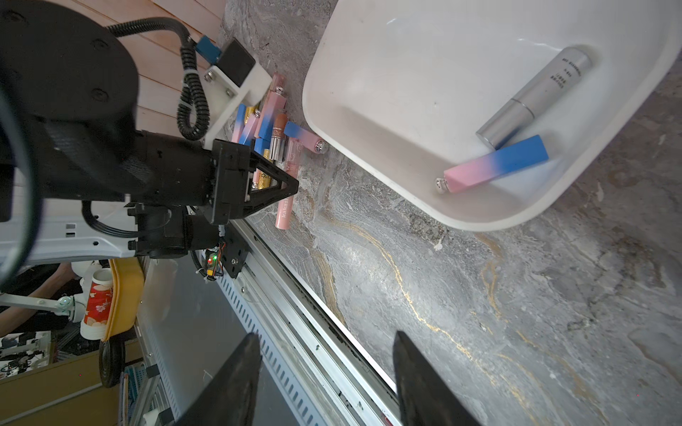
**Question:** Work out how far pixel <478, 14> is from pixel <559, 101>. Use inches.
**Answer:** About 4.2 in.

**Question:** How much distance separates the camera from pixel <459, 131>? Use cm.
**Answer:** About 23.0 cm.

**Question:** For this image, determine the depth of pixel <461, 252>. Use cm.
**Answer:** About 22.7 cm.

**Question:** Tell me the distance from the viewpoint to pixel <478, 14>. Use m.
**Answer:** About 0.224 m.

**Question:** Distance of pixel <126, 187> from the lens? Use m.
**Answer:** About 0.163 m.

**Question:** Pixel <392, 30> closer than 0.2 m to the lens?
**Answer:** No.

